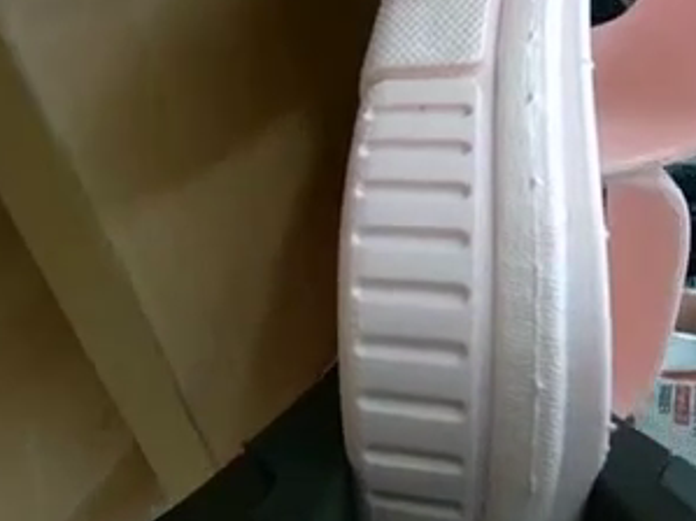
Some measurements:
**Which one is closer to the lens, the spot at pixel x=68, y=359 or the shelf board at x=89, y=184, in this image? Reply in plain English.**
the shelf board at x=89, y=184

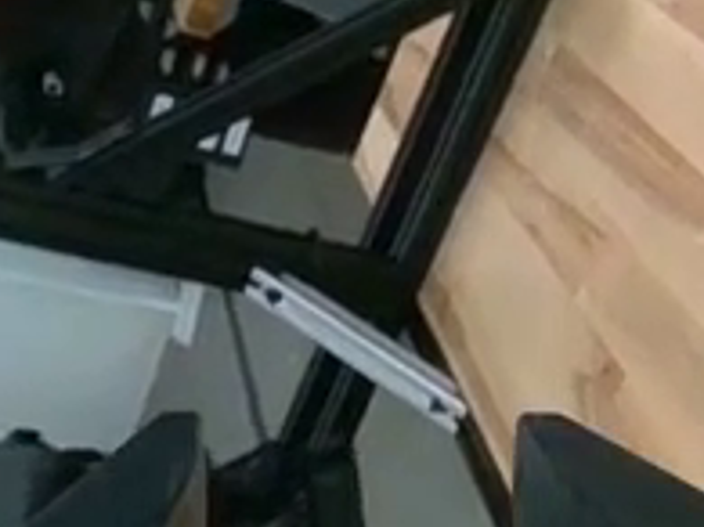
**Which one is closer to the lens, the spot at pixel x=178, y=460 or the spot at pixel x=55, y=312, in this image? Reply in plain English.**
the spot at pixel x=178, y=460

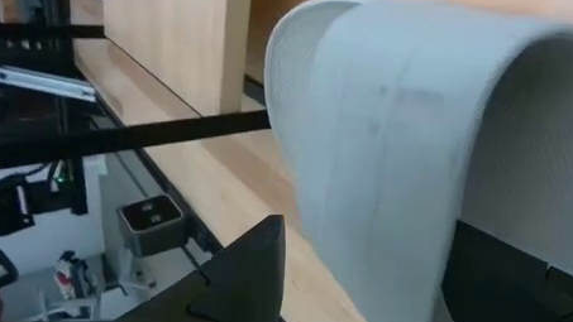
**Which one is closer to the lens, the spot at pixel x=476, y=298 or the spot at pixel x=115, y=35, in this image? Reply in plain English.**
the spot at pixel x=476, y=298

